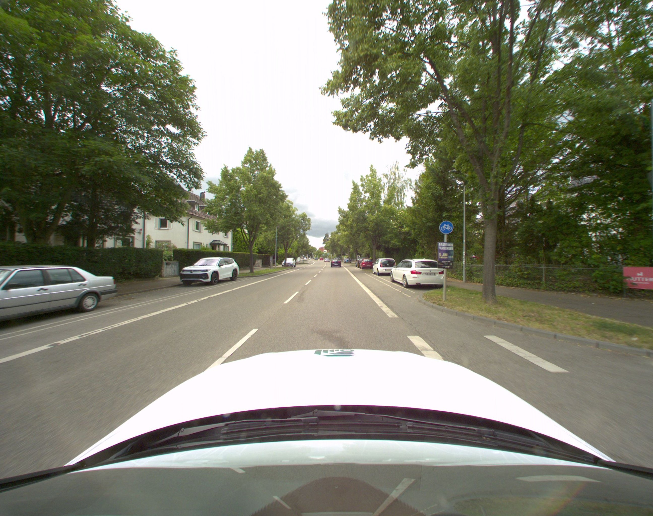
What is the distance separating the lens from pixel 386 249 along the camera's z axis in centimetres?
3220

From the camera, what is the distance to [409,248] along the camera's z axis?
28915 mm

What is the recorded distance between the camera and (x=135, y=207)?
14098 millimetres

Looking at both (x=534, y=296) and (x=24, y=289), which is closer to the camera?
(x=24, y=289)

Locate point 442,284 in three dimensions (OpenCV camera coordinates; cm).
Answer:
(536, 131, 1178)

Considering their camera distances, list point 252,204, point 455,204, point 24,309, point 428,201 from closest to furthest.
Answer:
point 24,309 → point 455,204 → point 428,201 → point 252,204

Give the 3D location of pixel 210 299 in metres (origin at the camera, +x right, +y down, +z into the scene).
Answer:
(-4.52, 1.61, 9.17)

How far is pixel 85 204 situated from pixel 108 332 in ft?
47.4

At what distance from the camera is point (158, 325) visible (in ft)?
18.8

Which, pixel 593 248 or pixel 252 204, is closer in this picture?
pixel 593 248

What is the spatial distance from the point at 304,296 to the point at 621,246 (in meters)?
11.3

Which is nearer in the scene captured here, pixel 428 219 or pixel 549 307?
pixel 549 307

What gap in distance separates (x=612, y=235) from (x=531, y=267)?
2614 millimetres

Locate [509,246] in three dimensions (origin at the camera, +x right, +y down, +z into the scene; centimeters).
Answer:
(996, -55, 1366)

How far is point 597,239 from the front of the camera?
918cm

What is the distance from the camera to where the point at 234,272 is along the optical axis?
1719cm

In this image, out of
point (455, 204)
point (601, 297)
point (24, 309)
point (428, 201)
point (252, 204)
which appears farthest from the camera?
point (252, 204)

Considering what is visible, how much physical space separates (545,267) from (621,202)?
3.08 m

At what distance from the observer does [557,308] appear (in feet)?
21.3

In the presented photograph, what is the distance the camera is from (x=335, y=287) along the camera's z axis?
12.7 meters

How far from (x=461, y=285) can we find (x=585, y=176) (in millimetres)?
6080

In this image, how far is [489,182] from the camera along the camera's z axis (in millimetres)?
6677

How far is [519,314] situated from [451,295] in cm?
302
